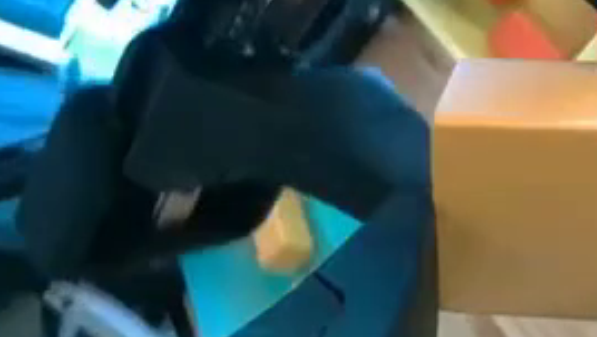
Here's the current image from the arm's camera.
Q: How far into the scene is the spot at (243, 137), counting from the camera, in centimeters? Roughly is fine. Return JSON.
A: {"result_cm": 16}
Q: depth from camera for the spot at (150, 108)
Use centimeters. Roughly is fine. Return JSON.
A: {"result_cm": 16}
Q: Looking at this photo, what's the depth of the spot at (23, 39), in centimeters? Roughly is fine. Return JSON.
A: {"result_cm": 338}
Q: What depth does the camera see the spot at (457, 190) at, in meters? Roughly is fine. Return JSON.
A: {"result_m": 0.09}
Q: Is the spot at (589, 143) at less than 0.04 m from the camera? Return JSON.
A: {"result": false}
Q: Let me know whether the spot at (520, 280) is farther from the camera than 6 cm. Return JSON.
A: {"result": true}
